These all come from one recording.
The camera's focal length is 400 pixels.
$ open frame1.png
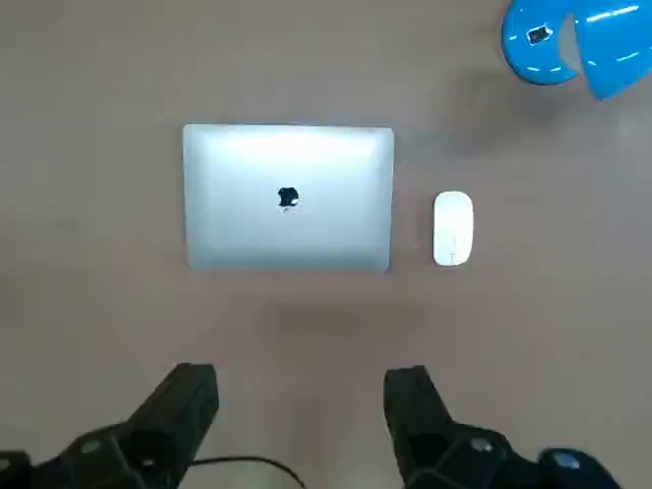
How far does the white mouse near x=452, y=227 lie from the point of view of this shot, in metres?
0.589
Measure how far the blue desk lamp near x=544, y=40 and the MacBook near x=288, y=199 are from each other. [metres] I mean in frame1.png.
0.422
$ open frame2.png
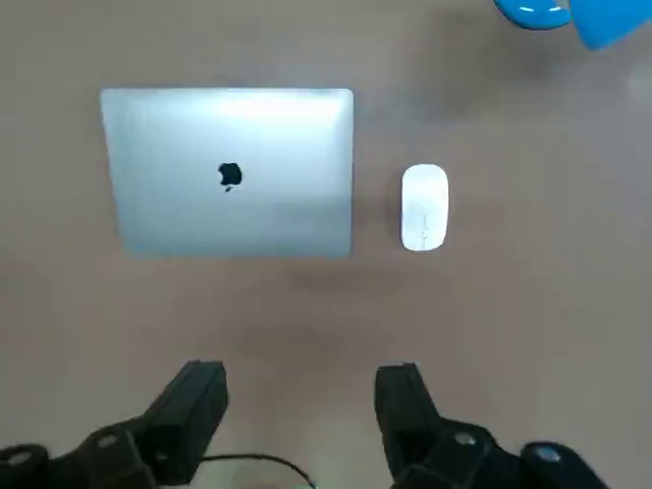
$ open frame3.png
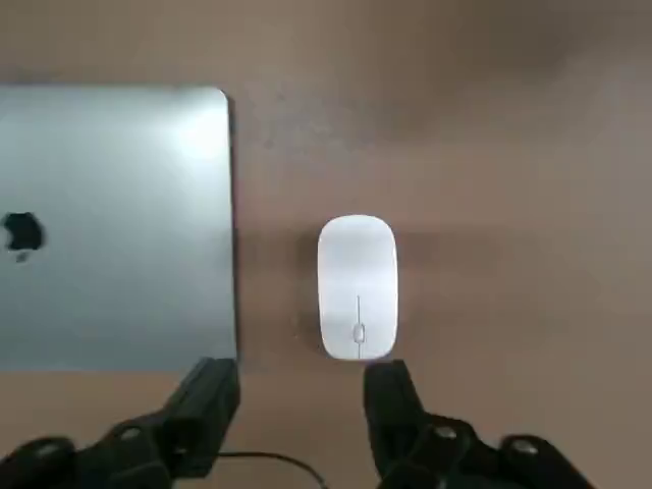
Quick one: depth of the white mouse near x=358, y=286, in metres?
0.294
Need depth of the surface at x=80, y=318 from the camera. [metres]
0.301
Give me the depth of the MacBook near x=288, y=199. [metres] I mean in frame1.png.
0.582
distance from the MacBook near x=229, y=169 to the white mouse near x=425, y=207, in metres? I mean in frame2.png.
0.251
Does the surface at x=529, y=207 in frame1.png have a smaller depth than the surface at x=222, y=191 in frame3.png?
Nope.
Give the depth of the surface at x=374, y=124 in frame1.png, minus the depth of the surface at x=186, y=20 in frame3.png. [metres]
0.300
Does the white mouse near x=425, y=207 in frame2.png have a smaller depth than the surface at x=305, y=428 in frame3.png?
Nope.
